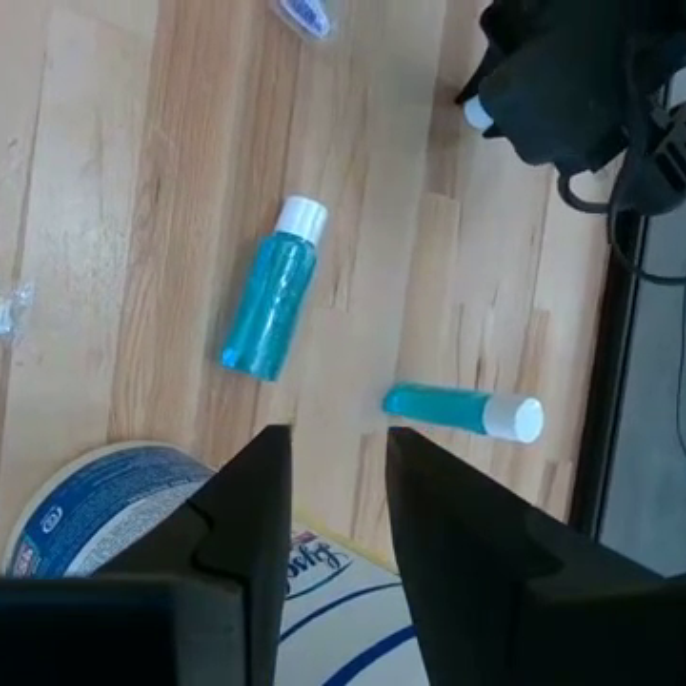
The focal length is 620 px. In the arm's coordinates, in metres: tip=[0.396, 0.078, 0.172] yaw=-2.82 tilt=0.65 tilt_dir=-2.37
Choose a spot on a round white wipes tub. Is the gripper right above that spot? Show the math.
Round white wipes tub: pixel (100, 500)
Where the gripper would land: (57, 356)
Gap right in the picture ≈ 0.001 m
Gap up in the picture ≈ -0.049 m
Picture right, in the arm's axes = (cos(yaw), sin(yaw)) = (cos(-2.82), sin(-2.82)) = (-0.949, -0.316)
Picture up, in the arm's axes = (-sin(yaw), cos(yaw)) = (0.316, -0.949)
Move = gap right · picture right + gap up · picture up = 0.001 · (-0.949, -0.316) + (-0.049) · (0.316, -0.949) = (-0.016, 0.046) m
Goal = tip + move = (0.396, 0.078) + (-0.016, 0.046) = (0.380, 0.124) m
Length of the move = √((-0.016)² + 0.046²) = 0.049 m
Lined up (within 0.02 m)? 0.049 ≥ 0.02, so no
